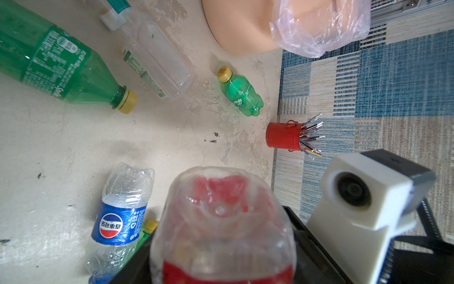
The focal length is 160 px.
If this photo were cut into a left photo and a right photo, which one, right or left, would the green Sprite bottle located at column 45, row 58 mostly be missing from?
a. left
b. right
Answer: b.
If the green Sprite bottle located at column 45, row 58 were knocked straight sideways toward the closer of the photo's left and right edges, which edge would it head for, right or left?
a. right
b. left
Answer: b.
